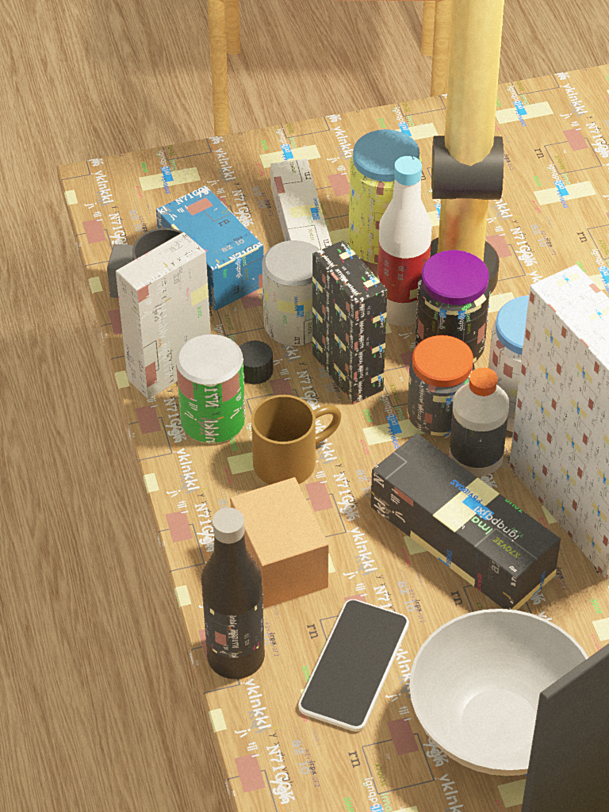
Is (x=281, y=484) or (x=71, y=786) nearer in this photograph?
(x=281, y=484)

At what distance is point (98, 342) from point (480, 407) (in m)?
1.351

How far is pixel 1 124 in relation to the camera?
373.8cm

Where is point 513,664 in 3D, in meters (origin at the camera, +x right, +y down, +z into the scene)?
(0.214, 0.265, 2.034)

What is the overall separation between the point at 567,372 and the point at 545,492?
0.674 feet

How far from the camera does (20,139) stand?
12.172ft

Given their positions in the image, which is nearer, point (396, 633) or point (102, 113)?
point (396, 633)

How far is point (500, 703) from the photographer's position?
2.019 m

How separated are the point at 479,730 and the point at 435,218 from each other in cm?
74.2

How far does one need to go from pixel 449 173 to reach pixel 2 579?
3.792ft

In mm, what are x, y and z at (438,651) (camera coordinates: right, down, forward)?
(135, 248, 2009)

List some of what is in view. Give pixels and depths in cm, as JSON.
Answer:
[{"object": "bottle", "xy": [479, 423], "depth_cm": 214.7}]

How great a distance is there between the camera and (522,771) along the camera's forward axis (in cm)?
190.4

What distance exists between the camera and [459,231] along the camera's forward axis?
7.600 feet

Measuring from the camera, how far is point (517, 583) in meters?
2.053

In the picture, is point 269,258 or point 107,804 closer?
point 269,258

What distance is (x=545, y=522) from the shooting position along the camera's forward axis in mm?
2174

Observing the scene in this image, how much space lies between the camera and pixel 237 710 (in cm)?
202.0
